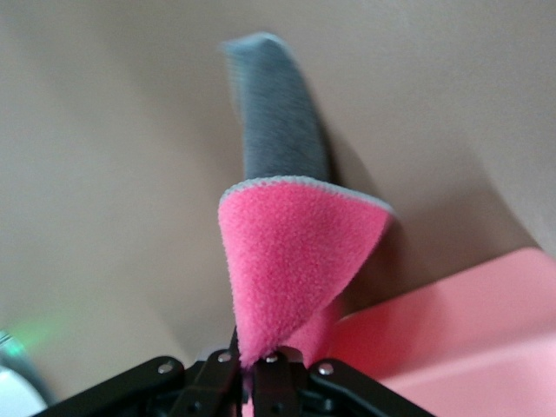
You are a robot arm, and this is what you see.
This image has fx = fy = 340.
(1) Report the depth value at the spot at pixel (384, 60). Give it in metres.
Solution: 0.221 metres
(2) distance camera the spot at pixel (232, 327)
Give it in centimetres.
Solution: 33.3 centimetres
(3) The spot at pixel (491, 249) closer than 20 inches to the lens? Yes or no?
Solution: yes
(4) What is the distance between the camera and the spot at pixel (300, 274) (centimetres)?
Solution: 14.0 centimetres
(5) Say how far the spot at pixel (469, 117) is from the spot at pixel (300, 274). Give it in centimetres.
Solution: 16.1 centimetres
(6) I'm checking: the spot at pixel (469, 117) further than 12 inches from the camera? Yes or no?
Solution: no
